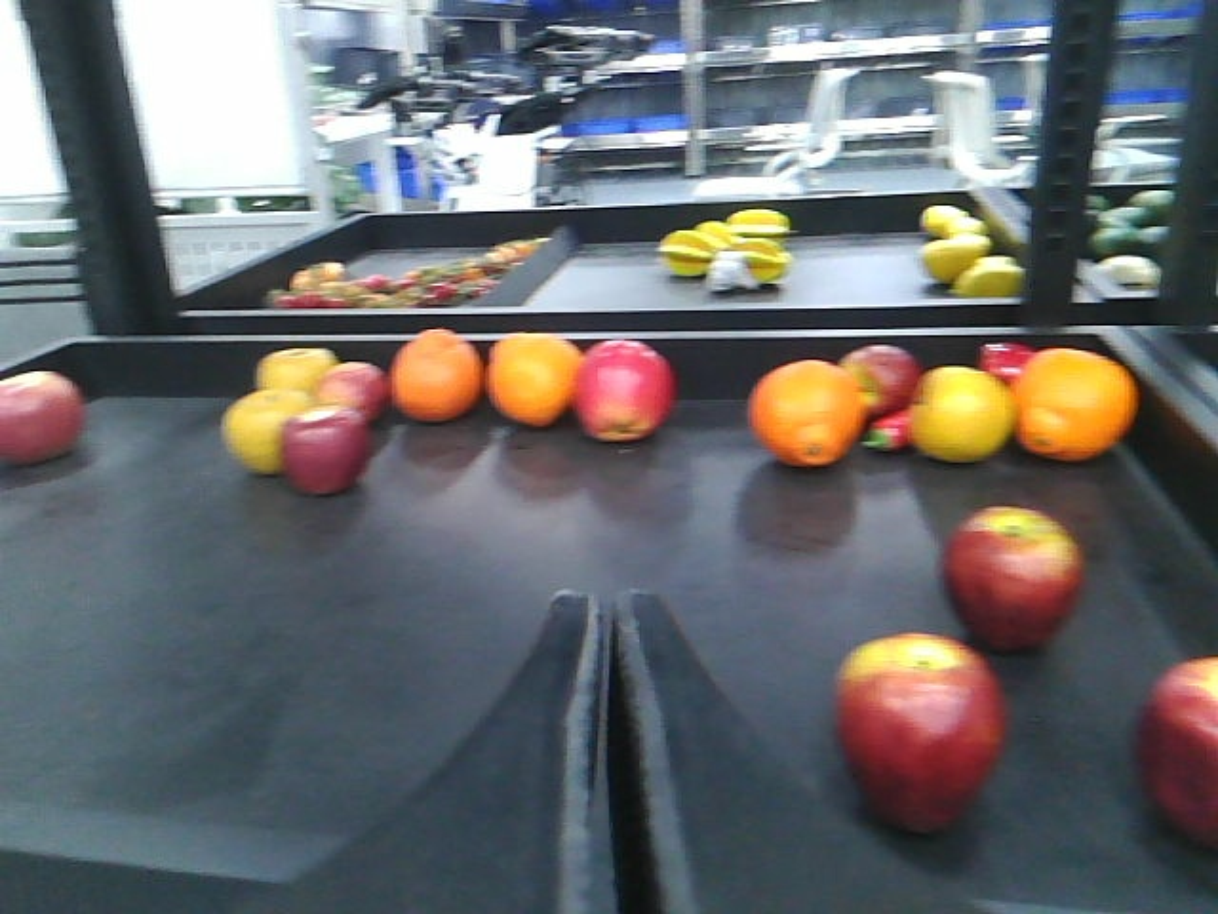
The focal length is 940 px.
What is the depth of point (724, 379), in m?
0.99
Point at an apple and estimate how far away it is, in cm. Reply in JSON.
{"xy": [920, 695], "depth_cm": 41.7}
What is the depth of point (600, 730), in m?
0.12
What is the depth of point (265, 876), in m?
0.36
